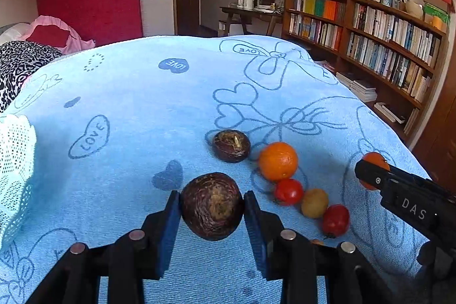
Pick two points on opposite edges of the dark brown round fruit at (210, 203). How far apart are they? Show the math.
True size ≈ 4.0 cm
Opposite edges: (204, 174), (219, 240)
Size in pixels = sqrt((219 - 204)^2 + (240 - 174)^2) = 68 px
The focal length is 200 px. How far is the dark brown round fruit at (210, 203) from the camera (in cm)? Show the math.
Depth = focal length * true size / size in pixels = 200 * 4.0 / 68 = 11.8 cm
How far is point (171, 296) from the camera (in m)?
0.11
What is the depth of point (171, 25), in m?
3.18
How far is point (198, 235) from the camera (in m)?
0.11
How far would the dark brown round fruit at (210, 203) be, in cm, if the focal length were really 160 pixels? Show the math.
Depth = focal length * true size / size in pixels = 160 * 4.0 / 68 = 9.4 cm
